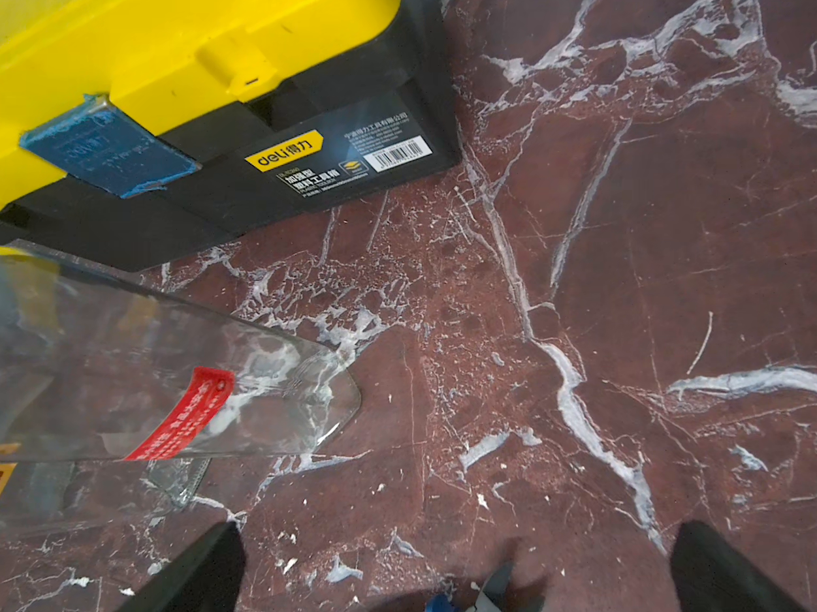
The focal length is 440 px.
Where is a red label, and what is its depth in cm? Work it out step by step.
Position in the image: (210, 390)
Endpoints: (153, 459), (222, 370)
Apparent size = √((222 − 153)² + (459 − 370)²) = 113 px
Actual size ≈ 4.7 cm
Distance = focal length × actual size ÷ apparent size = 440 × 4.7 ÷ 113 = 18.3 cm
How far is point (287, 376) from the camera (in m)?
0.245
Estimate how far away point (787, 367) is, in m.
0.220
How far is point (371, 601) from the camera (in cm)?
25.9
